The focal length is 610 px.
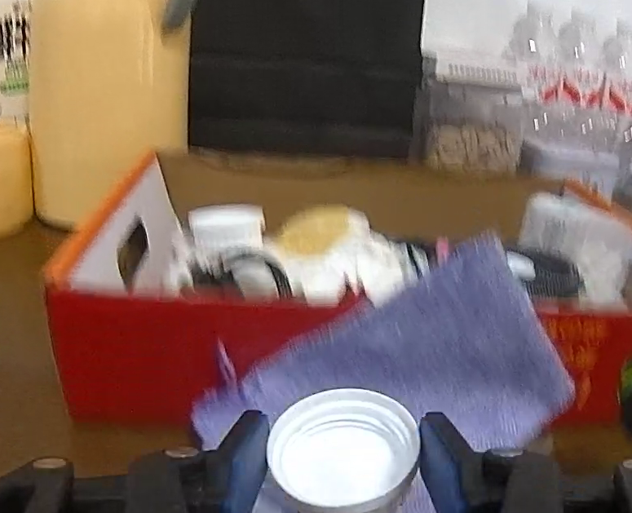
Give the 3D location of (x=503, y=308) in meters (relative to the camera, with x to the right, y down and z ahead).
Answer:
(0.073, 0.020, 0.230)

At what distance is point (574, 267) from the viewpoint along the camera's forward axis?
1.145ft

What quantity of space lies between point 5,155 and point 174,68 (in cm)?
15.5

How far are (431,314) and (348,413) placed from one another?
95mm

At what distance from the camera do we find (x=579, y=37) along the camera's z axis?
2.201 feet

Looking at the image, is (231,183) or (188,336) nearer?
(188,336)

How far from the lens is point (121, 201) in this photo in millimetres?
336

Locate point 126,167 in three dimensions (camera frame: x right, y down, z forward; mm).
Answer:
(-150, -71, 464)

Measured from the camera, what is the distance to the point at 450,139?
607mm

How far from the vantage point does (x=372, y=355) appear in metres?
0.236

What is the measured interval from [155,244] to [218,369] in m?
0.172

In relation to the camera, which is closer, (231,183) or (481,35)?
(231,183)

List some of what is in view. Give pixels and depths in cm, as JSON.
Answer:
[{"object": "yellow thermos", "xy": [110, 58], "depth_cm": 43.0}, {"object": "white round lid", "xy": [344, 457], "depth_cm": 13.4}, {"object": "red box", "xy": [155, 360], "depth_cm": 24.0}, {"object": "purple drawstring pouch", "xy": [416, 351], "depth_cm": 23.6}]

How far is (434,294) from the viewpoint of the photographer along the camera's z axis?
0.226m

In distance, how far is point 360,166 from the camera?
1.464 feet

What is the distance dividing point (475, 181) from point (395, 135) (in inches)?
6.94

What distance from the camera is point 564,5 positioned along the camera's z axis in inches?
26.55

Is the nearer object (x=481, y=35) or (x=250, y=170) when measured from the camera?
(x=250, y=170)
